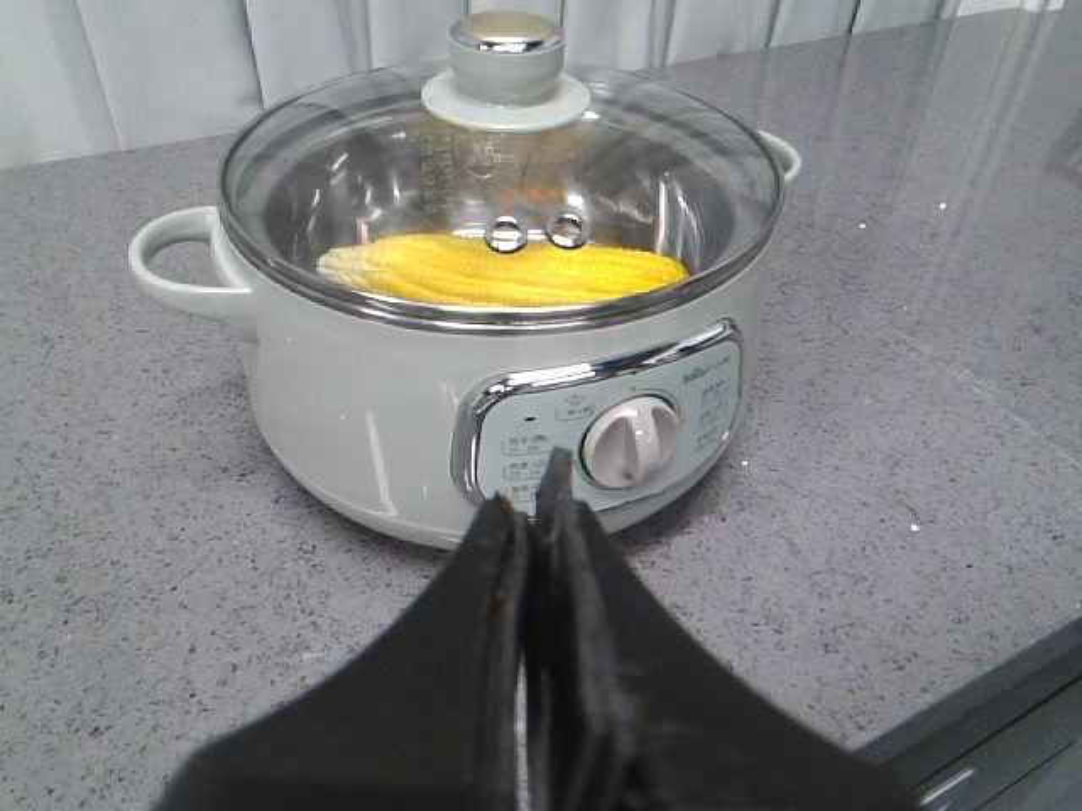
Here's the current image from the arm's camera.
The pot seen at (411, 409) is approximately 24 cm in width.
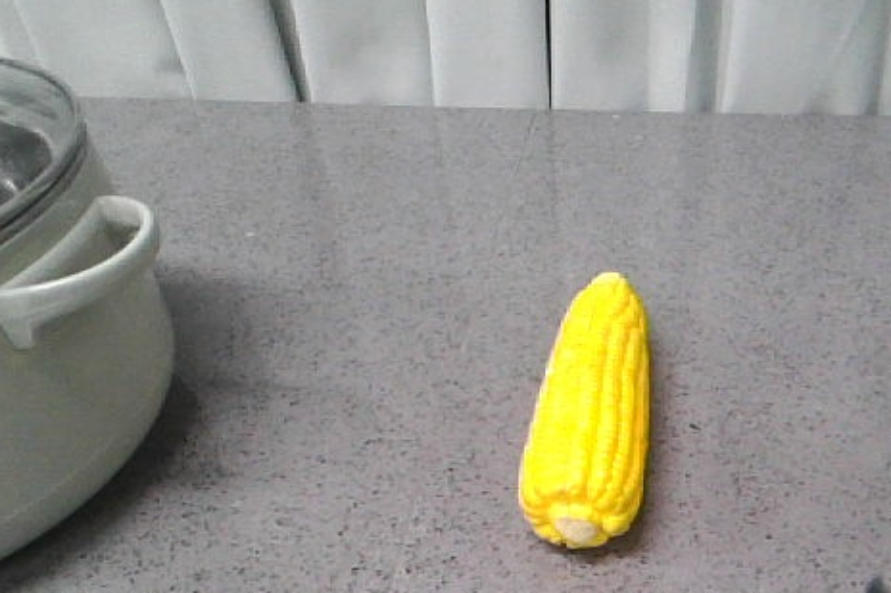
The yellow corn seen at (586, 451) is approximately 5 cm in width.
